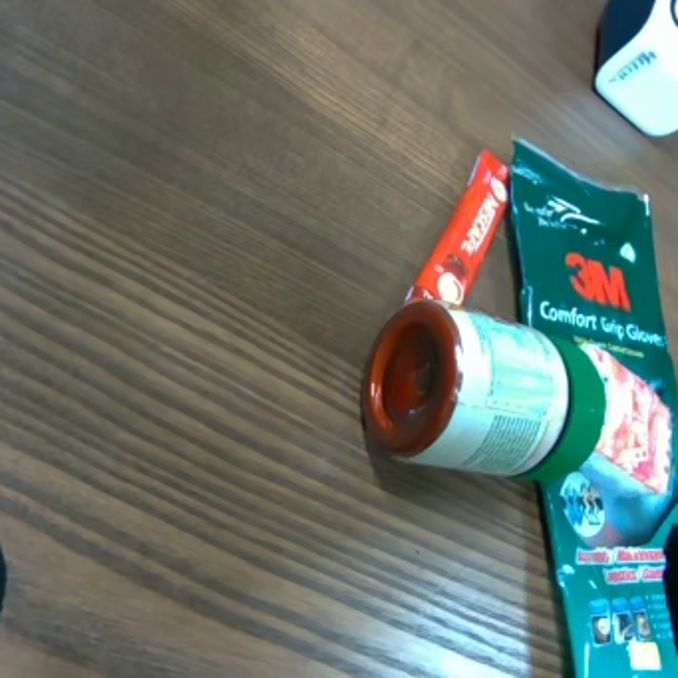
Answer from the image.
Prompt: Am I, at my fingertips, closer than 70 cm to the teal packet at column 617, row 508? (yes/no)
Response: yes

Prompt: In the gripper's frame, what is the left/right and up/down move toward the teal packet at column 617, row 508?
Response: right: 14.6 cm / down: 16.3 cm

